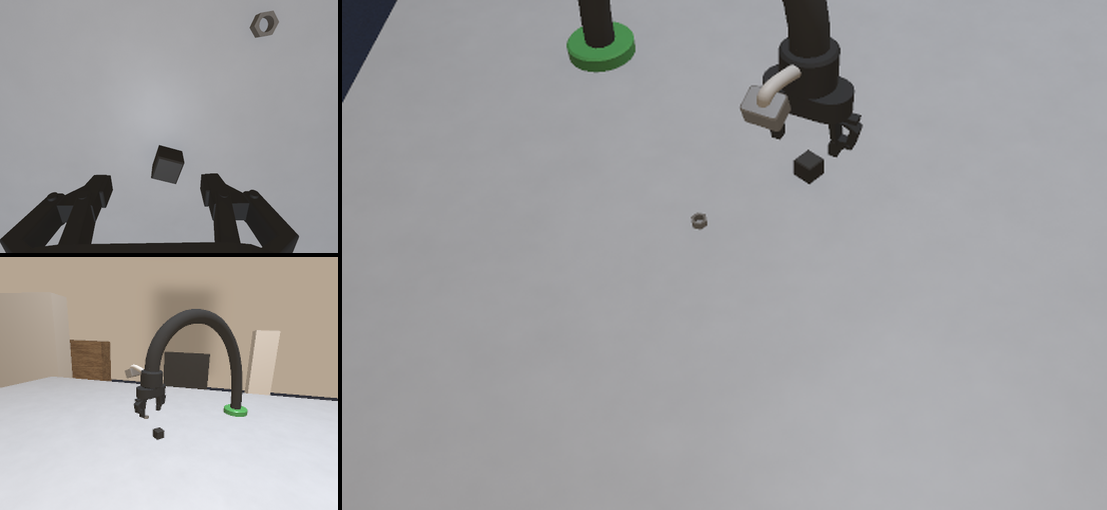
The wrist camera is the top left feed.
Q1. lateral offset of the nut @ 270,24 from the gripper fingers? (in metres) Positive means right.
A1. 0.087

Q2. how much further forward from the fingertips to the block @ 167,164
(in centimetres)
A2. 4.4

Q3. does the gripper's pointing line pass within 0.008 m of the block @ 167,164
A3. No

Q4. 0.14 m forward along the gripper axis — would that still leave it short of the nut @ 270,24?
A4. No

